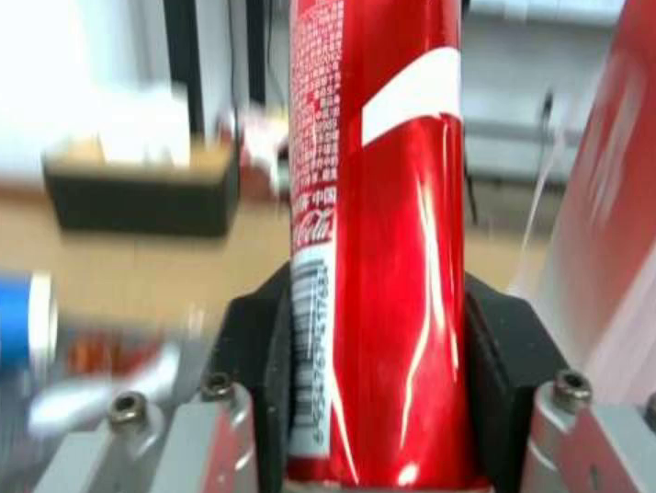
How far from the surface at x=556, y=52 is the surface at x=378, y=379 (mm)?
Around 3085 millimetres.

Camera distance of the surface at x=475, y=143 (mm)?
Around 2917 millimetres.

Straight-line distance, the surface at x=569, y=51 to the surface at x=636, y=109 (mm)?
Around 2935 millimetres.

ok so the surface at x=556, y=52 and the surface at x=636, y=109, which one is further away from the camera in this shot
The surface at x=556, y=52.

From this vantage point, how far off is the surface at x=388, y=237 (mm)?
Around 101 millimetres.

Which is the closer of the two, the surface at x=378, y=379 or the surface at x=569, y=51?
The surface at x=378, y=379.

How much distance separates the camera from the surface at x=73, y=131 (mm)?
Around 643 millimetres.

